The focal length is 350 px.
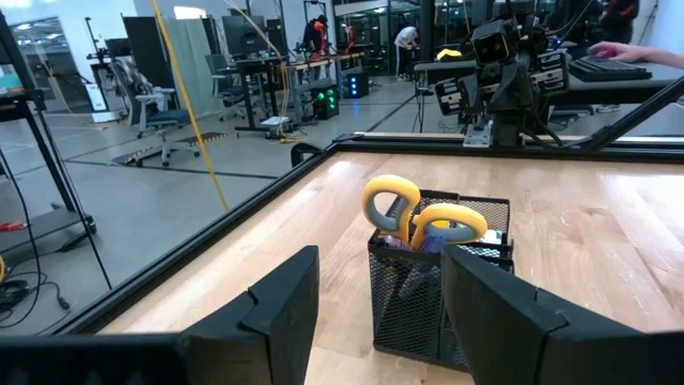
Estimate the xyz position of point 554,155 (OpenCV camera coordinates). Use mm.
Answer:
(395, -76, 647)

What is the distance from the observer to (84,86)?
5.101 metres

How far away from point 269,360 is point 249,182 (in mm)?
3201

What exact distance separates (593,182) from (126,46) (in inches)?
235.52

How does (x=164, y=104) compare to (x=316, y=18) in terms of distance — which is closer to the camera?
(x=164, y=104)

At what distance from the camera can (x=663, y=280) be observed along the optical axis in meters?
0.325

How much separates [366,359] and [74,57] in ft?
21.491

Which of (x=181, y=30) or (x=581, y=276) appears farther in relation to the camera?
(x=181, y=30)

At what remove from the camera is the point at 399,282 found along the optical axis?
9.77 inches

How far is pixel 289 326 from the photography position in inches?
2.84

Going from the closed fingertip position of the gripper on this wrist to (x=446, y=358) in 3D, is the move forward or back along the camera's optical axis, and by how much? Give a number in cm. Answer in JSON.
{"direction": "forward", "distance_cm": 14.8}

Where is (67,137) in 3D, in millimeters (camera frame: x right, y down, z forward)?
(-4087, -866, 5049)

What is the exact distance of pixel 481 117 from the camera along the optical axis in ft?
2.576

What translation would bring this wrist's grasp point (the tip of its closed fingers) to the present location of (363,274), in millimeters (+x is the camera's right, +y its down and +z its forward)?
(11, 67, 270)

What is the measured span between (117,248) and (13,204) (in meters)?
1.331

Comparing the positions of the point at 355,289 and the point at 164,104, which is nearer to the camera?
the point at 355,289

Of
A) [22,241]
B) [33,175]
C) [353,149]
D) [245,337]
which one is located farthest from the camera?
[33,175]

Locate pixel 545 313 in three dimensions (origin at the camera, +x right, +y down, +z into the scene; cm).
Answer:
(3.7, 2.2, 6.3)

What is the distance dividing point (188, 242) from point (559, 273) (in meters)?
0.431

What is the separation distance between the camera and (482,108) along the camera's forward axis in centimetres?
50.8

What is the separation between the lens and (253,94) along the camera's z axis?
5.026 metres

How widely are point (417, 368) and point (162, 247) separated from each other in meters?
2.263

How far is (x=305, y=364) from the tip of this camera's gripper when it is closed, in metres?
0.038

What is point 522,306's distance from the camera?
6.6 cm

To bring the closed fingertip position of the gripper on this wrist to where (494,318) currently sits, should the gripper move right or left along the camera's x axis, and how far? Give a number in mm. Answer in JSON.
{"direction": "right", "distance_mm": 22}

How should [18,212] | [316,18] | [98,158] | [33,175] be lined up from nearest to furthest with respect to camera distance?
[18,212]
[33,175]
[98,158]
[316,18]

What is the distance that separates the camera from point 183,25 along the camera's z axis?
5.026 metres
